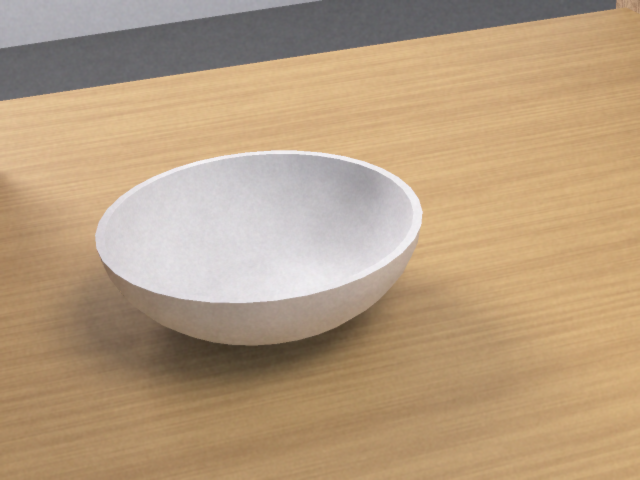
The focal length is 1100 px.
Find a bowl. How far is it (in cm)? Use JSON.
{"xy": [260, 244], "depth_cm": 41.8}
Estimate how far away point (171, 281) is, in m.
0.395
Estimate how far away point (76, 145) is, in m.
0.527
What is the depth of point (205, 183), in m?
0.420
